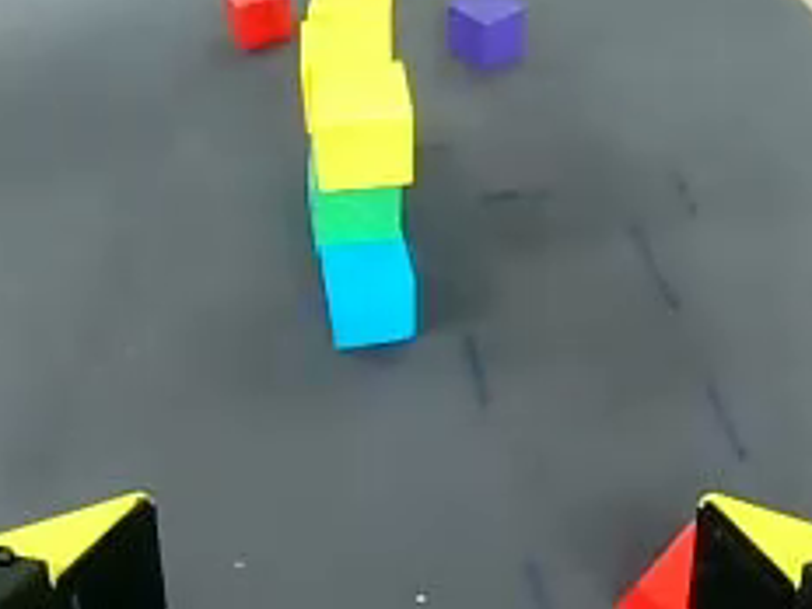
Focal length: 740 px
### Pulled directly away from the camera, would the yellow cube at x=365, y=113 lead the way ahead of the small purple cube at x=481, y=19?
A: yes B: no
B

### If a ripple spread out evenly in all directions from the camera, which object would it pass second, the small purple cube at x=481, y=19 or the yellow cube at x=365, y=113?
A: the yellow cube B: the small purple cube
B

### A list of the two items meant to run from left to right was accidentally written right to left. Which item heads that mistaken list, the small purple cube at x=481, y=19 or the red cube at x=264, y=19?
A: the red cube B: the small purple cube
B

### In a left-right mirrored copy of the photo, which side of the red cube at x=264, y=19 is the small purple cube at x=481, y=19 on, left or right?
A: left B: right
A

